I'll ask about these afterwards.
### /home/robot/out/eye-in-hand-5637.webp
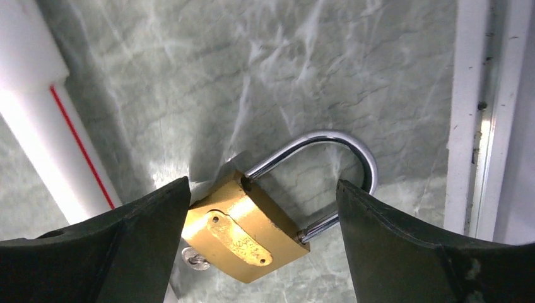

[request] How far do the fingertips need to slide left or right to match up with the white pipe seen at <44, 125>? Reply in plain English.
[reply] For the fingers to line up with the white pipe seen at <44, 125>, the hand should shift 3.7 inches to the left.
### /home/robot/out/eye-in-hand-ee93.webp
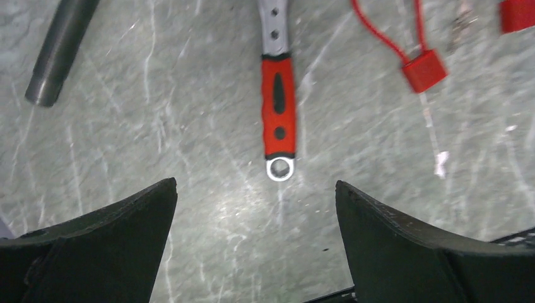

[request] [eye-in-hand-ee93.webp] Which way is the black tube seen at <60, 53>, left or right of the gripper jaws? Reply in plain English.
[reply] In the photo, the black tube seen at <60, 53> is found to the left of the gripper.
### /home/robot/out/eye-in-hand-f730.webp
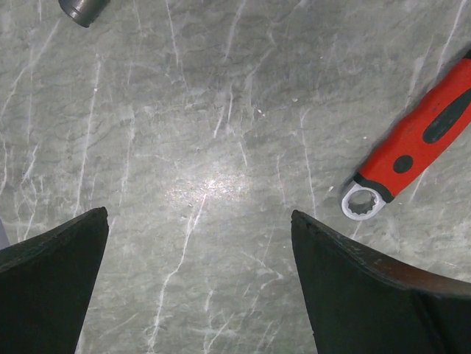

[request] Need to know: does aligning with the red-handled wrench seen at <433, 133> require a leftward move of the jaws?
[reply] no
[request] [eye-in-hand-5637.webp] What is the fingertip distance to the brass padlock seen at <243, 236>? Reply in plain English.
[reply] From the fingertips, the distance to the brass padlock seen at <243, 236> comes to 1.2 inches.
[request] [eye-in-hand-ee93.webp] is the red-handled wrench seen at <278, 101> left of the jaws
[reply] no
